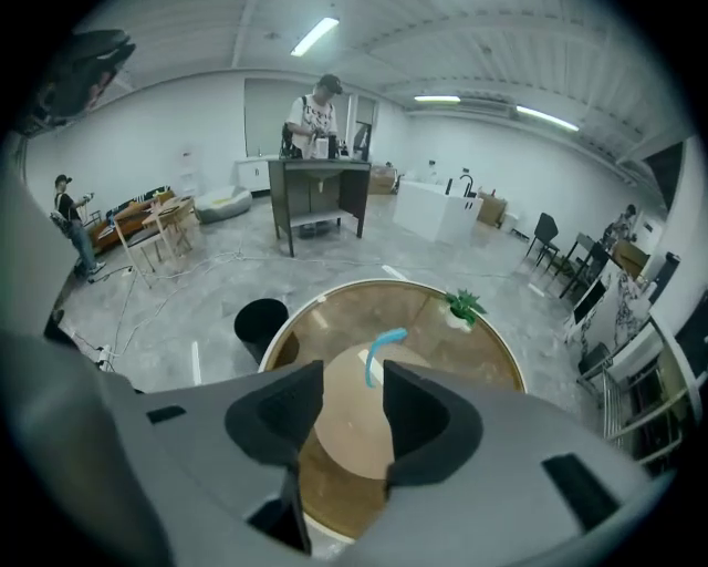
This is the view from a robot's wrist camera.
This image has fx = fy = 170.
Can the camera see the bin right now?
yes
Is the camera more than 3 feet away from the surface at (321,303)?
no
